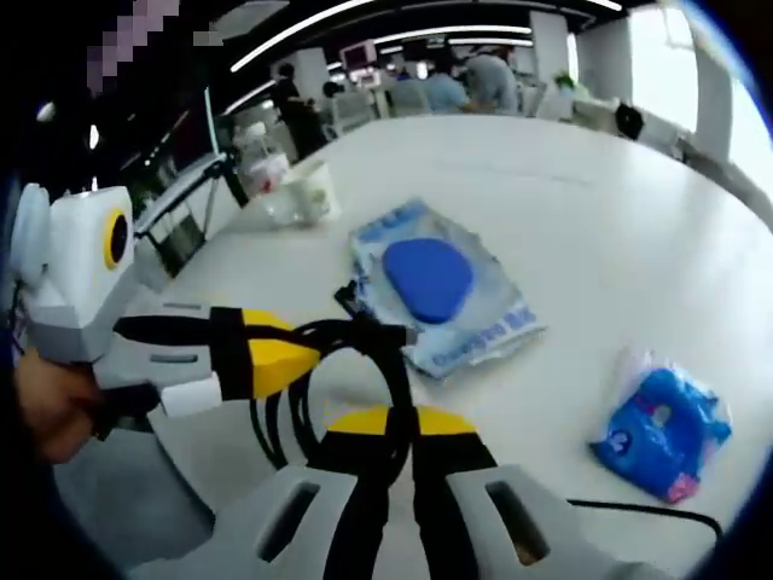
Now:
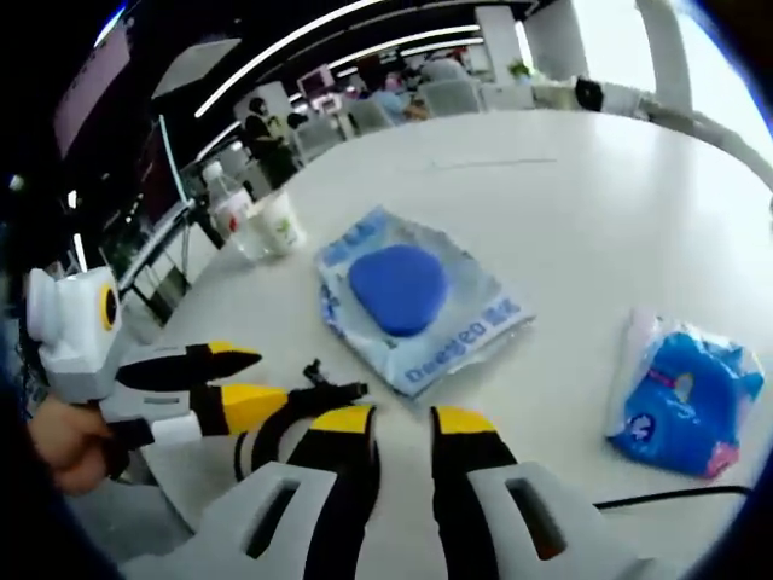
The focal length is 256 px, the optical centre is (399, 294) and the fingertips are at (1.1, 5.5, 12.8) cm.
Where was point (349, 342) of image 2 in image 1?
[378, 320]
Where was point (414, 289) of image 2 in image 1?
[444, 282]
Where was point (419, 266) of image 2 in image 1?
[450, 262]
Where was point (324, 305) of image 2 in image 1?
[354, 280]
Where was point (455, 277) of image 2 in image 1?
[482, 278]
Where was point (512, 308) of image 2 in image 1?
[529, 316]
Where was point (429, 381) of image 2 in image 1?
[452, 367]
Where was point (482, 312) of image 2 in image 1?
[503, 315]
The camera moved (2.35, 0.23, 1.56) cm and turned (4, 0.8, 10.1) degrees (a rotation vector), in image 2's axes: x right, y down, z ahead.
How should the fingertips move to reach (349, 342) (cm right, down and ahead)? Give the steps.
In image 1: (378, 320)
Lens distortion: small
Without the rotation = (378, 320) rotated by (-4, -0.8, -10.1) degrees = (381, 342)
Shift in x = 381 - 349 = 32 px
Pixels from centre = 381 - 399 = -18 px
Depth = (focal length * move right - pixels from centre * move ahead) / shift = (256 * 2.35 - (-18) * 1.56) / 32 = (601.6 - (-28.08)) / 32 = 629.68 / 32 = 19.7 cm
Right of the camera = (x - centre x) * depth / focal length = (349 - 399) * 19.7 / 256 = -3.8 cm
Down from the camera = (y - centre y) * depth / focal length = (342 - 294) * 19.7 / 256 = 3.7 cm
Offset = (right, down, depth) - fingertips = (-3.8, 3.7, 19.7) - (1.1, 5.5, 12.8) = (-4.9, -1.8, 6.9) cm
If I closed now, would that point be between the fingertips? no
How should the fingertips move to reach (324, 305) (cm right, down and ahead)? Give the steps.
In image 1: (354, 280)
Lens distortion: too large to triangulate
Estimated depth: about 23.2 cm
Right of the camera: about -7.0 cm
Down from the camera: about 1.0 cm
Offset = (right, down, depth) - fingertips = (-7.0, 1.0, 23.2) - (1.1, 5.5, 12.8) = (-8.1, -4.5, 10.4) cm
If I closed now, would that point be between the fingertips? no
